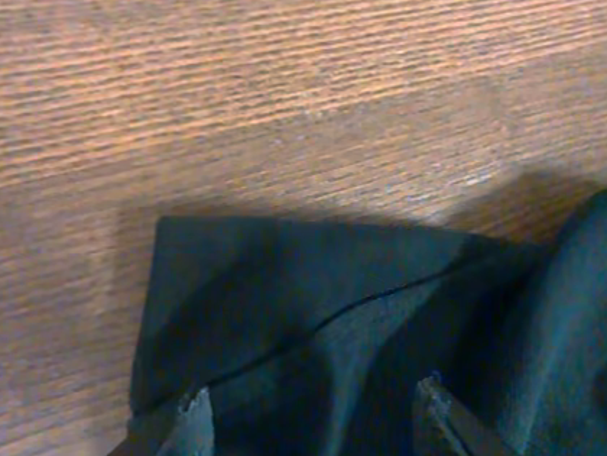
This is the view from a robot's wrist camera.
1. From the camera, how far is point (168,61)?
About 128 millimeters.
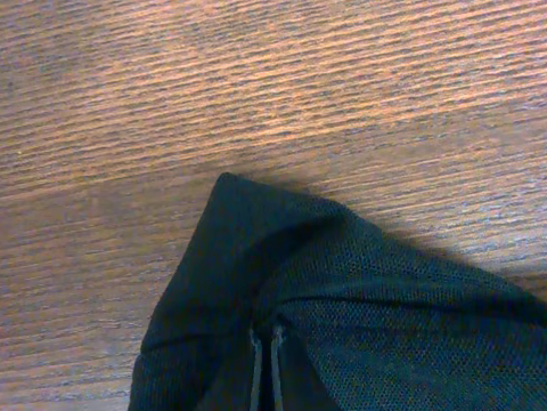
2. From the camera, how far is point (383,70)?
About 105 millimeters.
